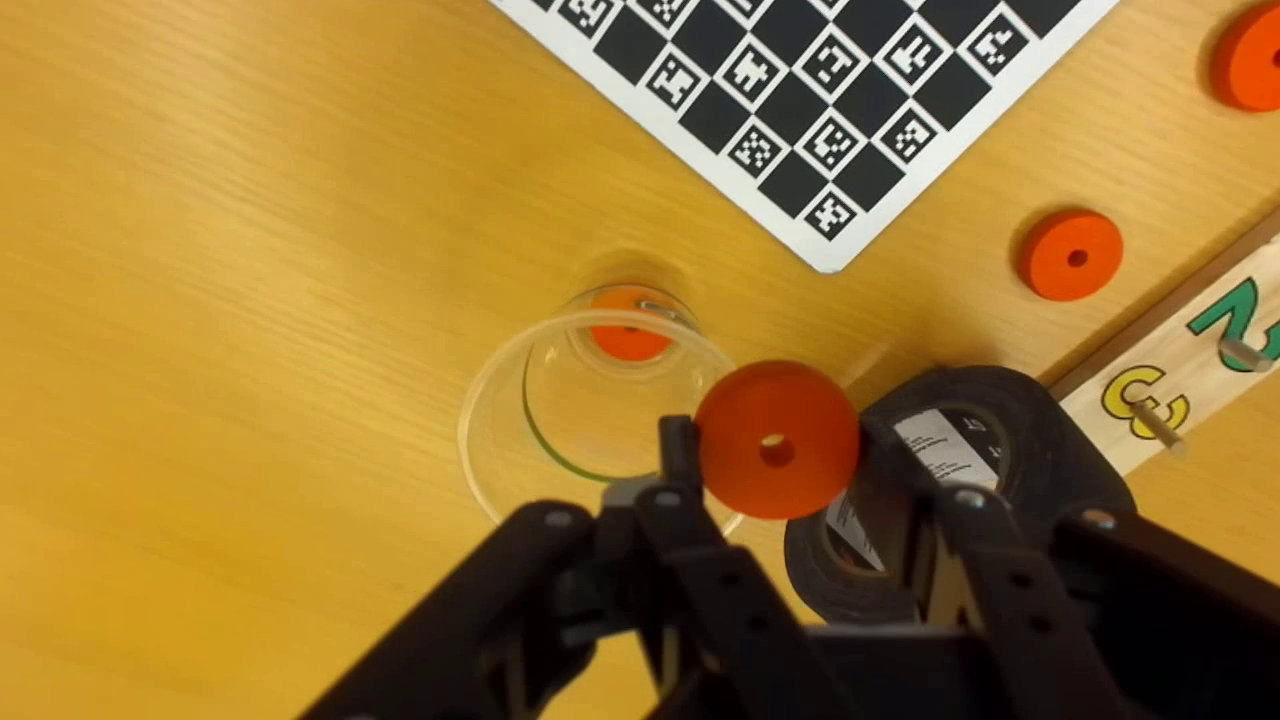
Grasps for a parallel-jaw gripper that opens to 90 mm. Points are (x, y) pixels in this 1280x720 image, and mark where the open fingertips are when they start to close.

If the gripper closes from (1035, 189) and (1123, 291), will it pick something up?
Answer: Yes

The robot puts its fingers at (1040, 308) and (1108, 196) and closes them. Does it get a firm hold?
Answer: No

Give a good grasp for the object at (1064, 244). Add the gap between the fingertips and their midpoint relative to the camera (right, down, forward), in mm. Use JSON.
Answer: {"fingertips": [[995, 199], [1149, 286]], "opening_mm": 78, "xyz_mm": [174, -49, 296]}

